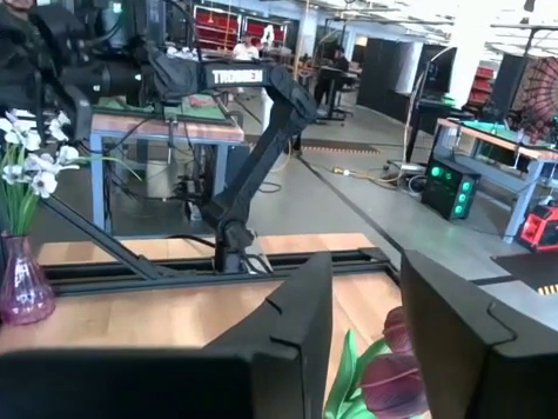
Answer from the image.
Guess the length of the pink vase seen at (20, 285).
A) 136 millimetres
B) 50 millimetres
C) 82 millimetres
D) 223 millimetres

A)

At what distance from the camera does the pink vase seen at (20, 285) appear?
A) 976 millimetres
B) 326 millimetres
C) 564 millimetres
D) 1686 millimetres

C)

